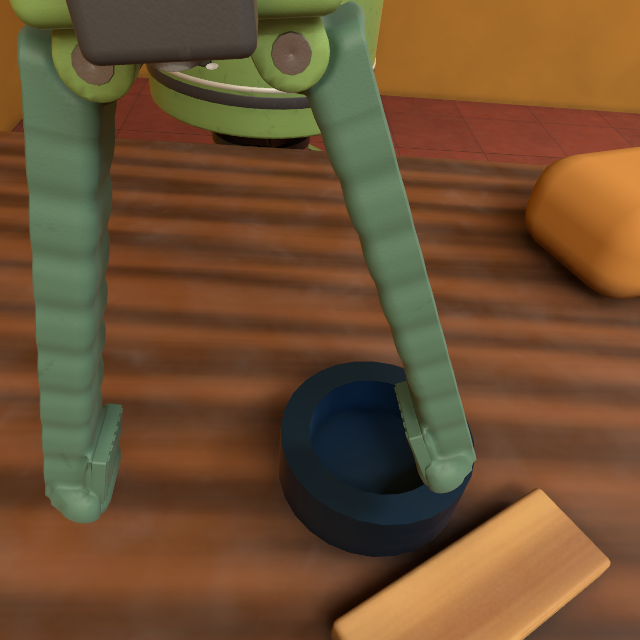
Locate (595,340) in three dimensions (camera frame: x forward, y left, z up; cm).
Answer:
(42.6, -21.7, -1.6)

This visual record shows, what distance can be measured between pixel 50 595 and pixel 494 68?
3.265m

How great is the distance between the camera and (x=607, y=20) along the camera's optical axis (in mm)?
2808

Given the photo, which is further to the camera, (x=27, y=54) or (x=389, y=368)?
(x=389, y=368)

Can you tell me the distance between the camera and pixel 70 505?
23.2cm

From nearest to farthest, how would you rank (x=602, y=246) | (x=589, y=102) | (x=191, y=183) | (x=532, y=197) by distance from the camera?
(x=602, y=246), (x=532, y=197), (x=191, y=183), (x=589, y=102)

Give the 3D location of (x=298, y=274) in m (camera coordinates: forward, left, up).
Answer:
(0.457, 0.018, 0.038)

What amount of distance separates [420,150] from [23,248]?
2319mm

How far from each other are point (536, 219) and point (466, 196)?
0.110 m

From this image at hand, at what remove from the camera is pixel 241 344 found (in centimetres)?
39.0

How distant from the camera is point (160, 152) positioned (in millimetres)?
597

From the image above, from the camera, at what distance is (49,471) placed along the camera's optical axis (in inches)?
8.80

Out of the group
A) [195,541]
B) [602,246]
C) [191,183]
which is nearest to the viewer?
[195,541]

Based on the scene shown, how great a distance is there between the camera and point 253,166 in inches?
23.27

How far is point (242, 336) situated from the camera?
0.397 meters

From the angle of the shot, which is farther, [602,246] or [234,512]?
[602,246]

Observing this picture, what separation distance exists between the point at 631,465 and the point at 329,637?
0.716 ft

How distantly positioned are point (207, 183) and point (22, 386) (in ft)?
0.944

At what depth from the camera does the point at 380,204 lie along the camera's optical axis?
6.14 inches

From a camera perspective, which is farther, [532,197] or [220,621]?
[532,197]

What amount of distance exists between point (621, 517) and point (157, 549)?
0.855ft

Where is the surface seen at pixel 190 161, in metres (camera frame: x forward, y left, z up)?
(0.587, 0.141, 0.172)

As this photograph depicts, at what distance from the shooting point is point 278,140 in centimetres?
84.1
